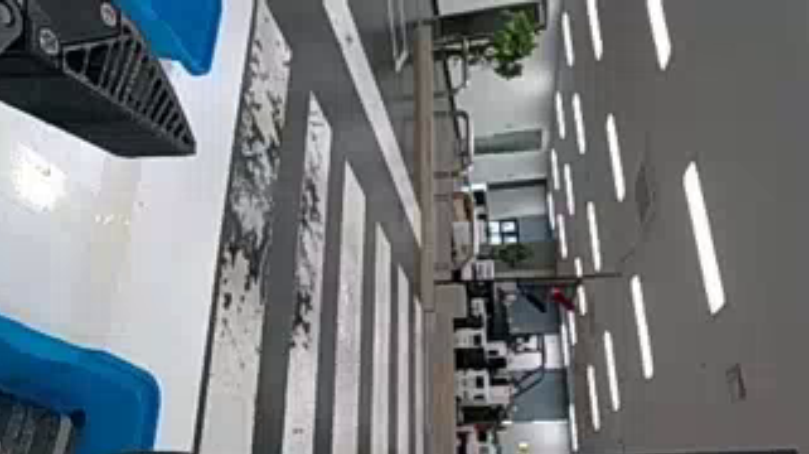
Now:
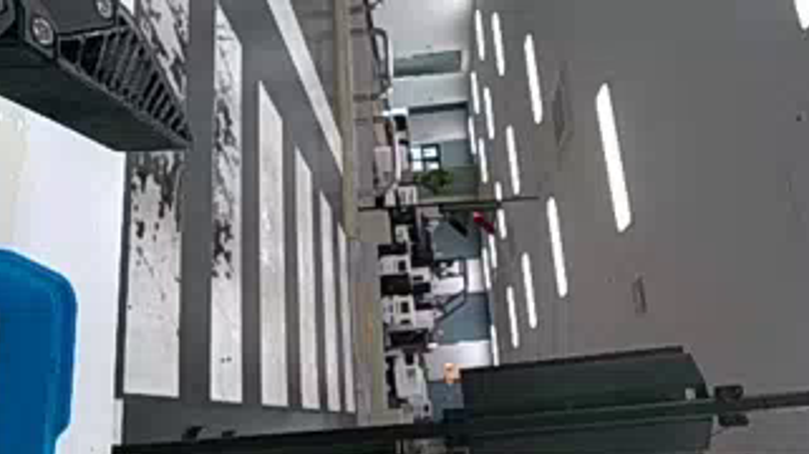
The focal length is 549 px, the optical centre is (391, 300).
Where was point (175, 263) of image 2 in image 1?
[256, 334]
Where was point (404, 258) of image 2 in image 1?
[479, 332]
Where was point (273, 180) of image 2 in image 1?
[354, 254]
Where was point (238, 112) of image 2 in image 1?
[324, 189]
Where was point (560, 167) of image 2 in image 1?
[645, 245]
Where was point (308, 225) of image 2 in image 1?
[386, 297]
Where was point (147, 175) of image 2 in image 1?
[237, 250]
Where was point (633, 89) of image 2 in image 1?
[724, 169]
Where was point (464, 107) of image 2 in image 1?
[544, 183]
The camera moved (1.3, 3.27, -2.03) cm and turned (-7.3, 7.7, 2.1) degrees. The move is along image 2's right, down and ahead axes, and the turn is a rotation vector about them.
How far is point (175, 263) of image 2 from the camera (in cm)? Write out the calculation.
In image 1: (256, 334)
Lens distortion: small
Corrected for the turn = (256, 334) rotated by (7.3, -7.7, -2.1) degrees = (175, 270)
Shift in y = 270 − 263 = 7 px, too small to triangulate
Depth by eye ≈ 237.8 cm
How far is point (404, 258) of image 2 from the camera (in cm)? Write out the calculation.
In image 1: (479, 332)
Lens distortion: small
Corrected for the turn = (479, 332) rotated by (7.3, -7.7, -2.1) degrees = (404, 260)
Shift in y = 260 − 258 = 2 px, too small to triangulate
Depth by eye ≈ 1011.0 cm
